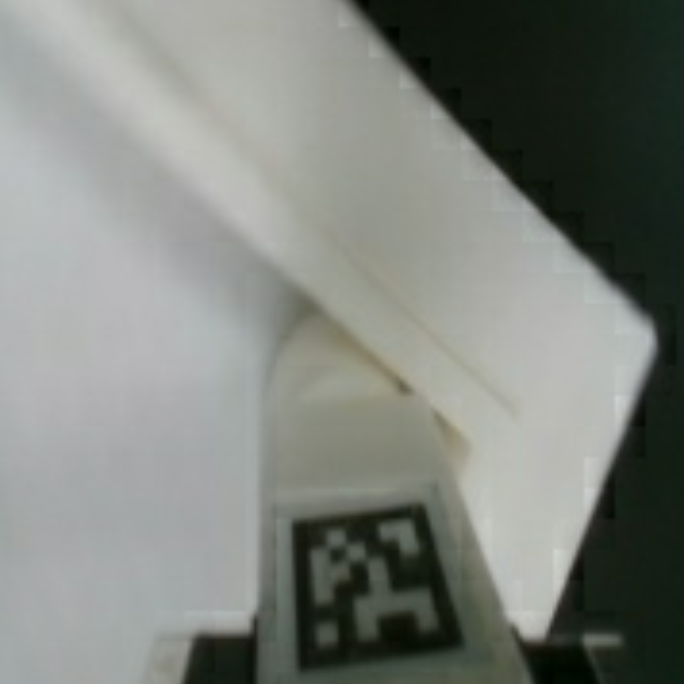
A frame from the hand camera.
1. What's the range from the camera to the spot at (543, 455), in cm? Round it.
12
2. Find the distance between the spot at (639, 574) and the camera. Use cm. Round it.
16
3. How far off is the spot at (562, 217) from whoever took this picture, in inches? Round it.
6
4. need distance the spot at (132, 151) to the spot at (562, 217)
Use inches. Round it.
4
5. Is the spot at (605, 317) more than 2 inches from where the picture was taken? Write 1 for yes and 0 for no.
1
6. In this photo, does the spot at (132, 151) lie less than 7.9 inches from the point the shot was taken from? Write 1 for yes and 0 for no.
1
